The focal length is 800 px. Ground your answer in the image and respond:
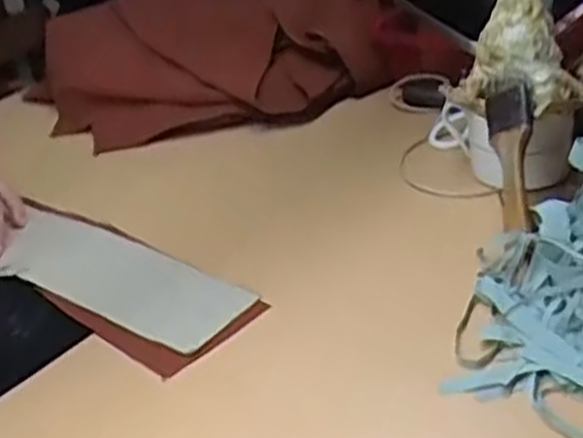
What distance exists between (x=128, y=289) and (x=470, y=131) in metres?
0.30

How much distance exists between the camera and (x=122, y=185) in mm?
768

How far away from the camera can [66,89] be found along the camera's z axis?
0.87 metres

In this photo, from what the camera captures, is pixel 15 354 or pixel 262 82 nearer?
pixel 15 354

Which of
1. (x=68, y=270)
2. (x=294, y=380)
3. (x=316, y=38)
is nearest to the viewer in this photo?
(x=294, y=380)

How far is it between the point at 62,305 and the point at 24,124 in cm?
35.6

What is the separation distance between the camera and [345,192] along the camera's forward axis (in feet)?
2.32

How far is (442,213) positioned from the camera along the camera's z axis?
0.66m

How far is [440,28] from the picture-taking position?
74.3cm

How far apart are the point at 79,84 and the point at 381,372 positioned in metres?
0.52

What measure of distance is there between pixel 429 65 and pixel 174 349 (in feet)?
1.33

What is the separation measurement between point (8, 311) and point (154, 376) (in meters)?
0.14

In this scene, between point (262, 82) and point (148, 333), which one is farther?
point (262, 82)

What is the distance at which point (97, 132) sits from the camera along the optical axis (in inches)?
33.28

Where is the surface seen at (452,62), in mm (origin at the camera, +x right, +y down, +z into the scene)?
(154, -150, 755)

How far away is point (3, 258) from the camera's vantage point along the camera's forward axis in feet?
2.10

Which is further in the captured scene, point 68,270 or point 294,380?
point 68,270

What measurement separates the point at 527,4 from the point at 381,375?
29.5 centimetres

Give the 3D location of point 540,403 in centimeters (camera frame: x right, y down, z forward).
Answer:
(14.2, 10.5, 44.8)

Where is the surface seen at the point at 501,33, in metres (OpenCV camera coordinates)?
(0.158, -0.139, 0.589)

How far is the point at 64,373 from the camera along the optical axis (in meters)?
0.53

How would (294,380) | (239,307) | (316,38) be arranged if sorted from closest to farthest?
(294,380) → (239,307) → (316,38)

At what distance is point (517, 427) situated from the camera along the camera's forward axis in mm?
439
